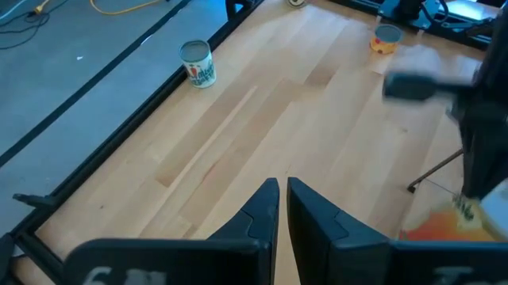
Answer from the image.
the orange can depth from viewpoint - 59.7 centimeters.
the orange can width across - 5.6 centimeters.
